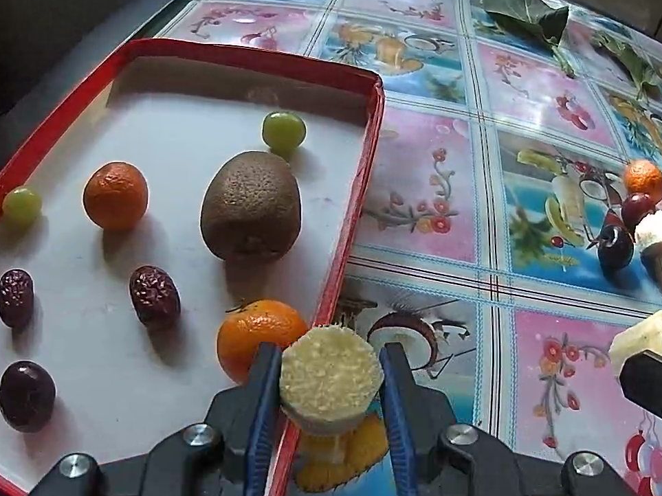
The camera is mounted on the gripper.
### The kiwi at pixel <251, 207>: how wide?
44 millimetres.

### Depth to the pale round fruit slice at pixel <330, 377>, please.
110 millimetres.

### What's the depth to the red tray at pixel <359, 187>?
203 millimetres.

